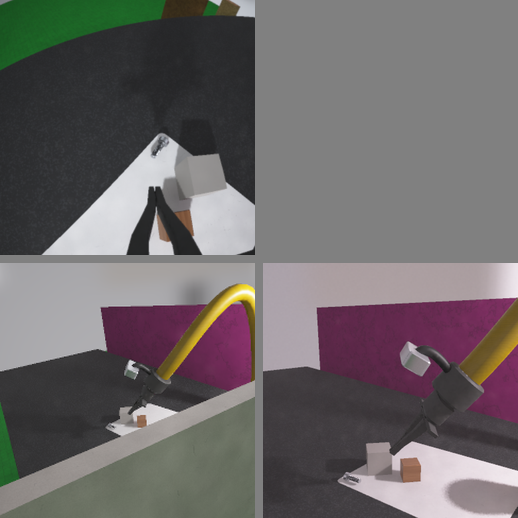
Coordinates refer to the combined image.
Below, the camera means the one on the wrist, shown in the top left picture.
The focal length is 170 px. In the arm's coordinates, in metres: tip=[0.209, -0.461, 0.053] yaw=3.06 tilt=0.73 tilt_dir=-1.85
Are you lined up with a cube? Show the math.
Cube: at (200, 176)
Going straight down, the gripper lands at: (142, 199)
Error right in the picture: about 0.058 m
Error up in the picture: about 0.017 m
Picture right, in the arm's axes = (cos(yaw), sin(yaw)) = (cos(3.06), sin(3.06)) = (-0.997, 0.082)
Picture up, in the arm's axes = (-sin(yaw), cos(yaw)) = (-0.082, -0.997)
Move = error right * picture right + error up * picture up = 0.058 * (-0.997, 0.082) + 0.017 * (-0.082, -0.997) = (-0.059, -0.012) m
New position = tip + move = (0.209, -0.461) + (-0.059, -0.012) = (0.150, -0.473) m
Distance to move = sqrt((-0.059)^2 + (-0.012)^2) = 0.060 m
Lined up (within 0.02 m)? 0.060 >= 0.02, so no
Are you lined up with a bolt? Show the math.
Bolt: at (161, 143)
Going straight down, the gripper lands at: (142, 199)
Error right in the picture: about 0.026 m
Error up in the picture: about 0.072 m
Picture right, in the arm's axes = (cos(yaw), sin(yaw)) = (cos(3.06), sin(3.06)) = (-0.997, 0.082)
Picture up, in the arm's axes = (-sin(yaw), cos(yaw)) = (-0.082, -0.997)
Move = error right * picture right + error up * picture up = 0.026 * (-0.997, 0.082) + 0.072 * (-0.082, -0.997) = (-0.032, -0.070) m
New position = tip + move = (0.209, -0.461) + (-0.032, -0.070) = (0.177, -0.531) m
Distance to move = sqrt((-0.032)^2 + (-0.070)^2) = 0.077 m
Lined up (within 0.02 m)? 0.077 >= 0.02, so no
